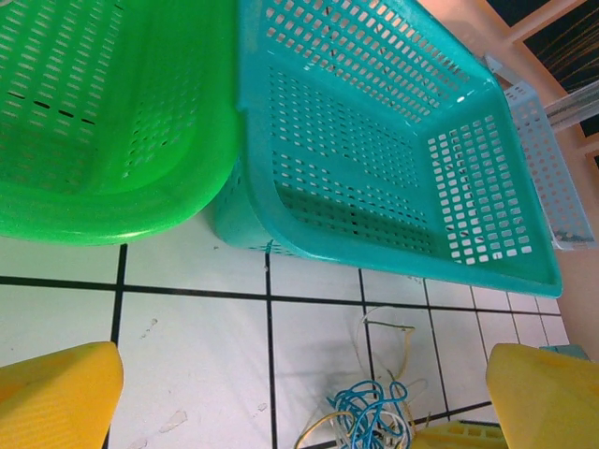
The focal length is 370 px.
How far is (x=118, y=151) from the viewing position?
0.716 ft

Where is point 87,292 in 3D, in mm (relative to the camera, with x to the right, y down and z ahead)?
(-110, 35, 193)

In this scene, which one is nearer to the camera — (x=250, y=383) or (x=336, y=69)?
(x=250, y=383)

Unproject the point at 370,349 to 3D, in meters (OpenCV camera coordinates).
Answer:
(0.061, 0.103, 0.310)

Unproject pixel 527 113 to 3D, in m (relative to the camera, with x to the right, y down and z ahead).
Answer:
(0.410, -0.202, 0.654)

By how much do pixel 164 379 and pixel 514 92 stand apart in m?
0.700

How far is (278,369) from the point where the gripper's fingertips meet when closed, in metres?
0.169

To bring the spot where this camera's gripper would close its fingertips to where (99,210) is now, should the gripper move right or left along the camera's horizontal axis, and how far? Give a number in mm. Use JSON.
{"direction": "left", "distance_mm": 64}

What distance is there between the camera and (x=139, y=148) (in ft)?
0.673

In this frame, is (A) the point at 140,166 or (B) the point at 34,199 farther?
(A) the point at 140,166

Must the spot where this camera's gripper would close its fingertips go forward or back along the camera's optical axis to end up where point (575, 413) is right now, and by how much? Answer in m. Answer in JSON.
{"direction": "back", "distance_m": 0.027}

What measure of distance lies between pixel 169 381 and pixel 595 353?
72.5cm

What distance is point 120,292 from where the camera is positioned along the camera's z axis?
0.666 ft

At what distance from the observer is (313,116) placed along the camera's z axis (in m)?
0.355

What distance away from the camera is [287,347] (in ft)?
0.853

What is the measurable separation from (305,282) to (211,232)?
0.085m

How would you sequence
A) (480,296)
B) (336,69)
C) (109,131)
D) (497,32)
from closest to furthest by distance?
(109,131), (336,69), (480,296), (497,32)

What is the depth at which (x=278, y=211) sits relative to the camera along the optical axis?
150 mm

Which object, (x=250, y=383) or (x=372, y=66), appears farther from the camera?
(x=372, y=66)

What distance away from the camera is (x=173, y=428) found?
198 millimetres

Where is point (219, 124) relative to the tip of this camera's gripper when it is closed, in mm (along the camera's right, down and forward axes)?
(-35, -78, 64)

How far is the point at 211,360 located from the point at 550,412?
0.187 meters

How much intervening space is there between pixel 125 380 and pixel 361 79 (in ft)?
1.125

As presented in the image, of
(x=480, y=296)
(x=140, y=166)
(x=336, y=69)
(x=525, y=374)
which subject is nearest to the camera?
(x=525, y=374)

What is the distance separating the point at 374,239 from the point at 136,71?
0.243m

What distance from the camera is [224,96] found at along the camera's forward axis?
163 millimetres

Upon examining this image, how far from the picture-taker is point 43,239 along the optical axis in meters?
0.107
